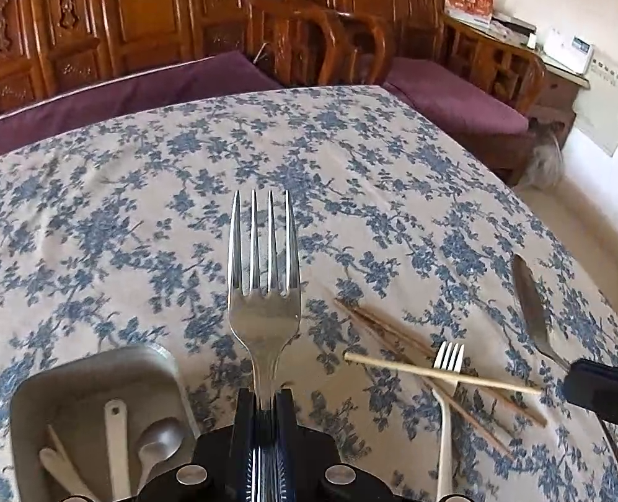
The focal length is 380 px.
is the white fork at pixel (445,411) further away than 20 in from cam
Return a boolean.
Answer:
false
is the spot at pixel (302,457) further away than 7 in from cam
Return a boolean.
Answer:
false
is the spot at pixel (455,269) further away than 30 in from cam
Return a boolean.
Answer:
false
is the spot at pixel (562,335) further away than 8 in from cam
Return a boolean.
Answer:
true
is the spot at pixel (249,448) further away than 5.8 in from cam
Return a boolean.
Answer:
false
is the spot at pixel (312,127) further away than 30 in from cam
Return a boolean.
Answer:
false
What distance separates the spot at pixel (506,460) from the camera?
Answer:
Looks like 9.6 in.
